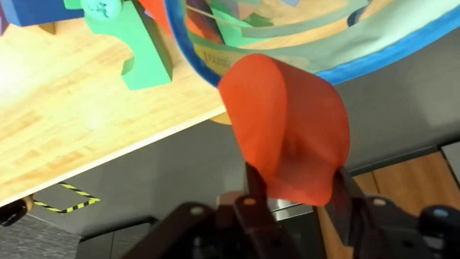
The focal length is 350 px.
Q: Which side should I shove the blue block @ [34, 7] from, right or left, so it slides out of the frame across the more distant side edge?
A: left
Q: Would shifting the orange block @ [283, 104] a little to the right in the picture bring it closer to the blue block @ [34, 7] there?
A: no
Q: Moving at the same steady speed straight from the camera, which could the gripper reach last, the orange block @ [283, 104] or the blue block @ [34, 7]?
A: the blue block
